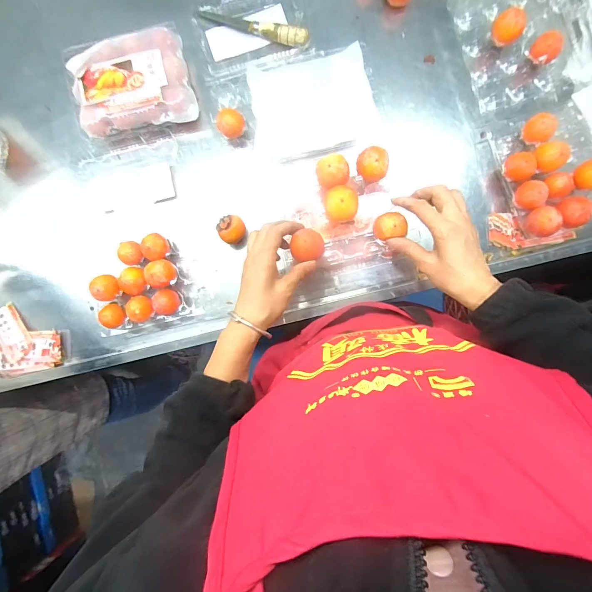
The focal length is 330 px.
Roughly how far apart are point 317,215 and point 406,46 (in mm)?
335

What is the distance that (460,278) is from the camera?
1.270 ft

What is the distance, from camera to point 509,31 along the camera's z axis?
0.507 m

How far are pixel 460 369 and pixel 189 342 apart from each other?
1.397 ft

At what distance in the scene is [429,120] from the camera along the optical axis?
22.08 inches

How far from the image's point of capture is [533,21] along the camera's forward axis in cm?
53.8

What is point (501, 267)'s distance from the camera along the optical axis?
529mm

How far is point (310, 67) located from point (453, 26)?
25.5cm

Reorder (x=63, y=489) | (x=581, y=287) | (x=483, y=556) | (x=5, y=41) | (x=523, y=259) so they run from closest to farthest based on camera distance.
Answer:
(x=483, y=556) → (x=523, y=259) → (x=5, y=41) → (x=581, y=287) → (x=63, y=489)

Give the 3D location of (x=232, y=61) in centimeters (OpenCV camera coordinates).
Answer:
(-10.8, -40.0, 57.0)

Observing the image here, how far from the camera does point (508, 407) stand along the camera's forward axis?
19.6 cm

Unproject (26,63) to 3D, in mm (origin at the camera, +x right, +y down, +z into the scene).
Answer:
(-477, -411, 589)

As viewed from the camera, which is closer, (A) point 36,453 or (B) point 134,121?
(B) point 134,121

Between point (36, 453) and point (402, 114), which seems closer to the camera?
point (402, 114)

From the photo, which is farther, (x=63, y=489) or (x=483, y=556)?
(x=63, y=489)

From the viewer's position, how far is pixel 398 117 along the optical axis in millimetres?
560

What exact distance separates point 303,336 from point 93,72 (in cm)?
52.8

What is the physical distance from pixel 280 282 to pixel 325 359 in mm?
134

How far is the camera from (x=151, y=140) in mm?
558

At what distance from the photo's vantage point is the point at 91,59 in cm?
52.8

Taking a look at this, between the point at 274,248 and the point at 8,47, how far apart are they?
2.087 ft

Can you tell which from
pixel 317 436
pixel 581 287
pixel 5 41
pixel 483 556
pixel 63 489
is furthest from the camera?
pixel 63 489

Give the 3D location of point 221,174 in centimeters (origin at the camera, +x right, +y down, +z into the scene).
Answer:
(-13.0, -21.1, 58.0)
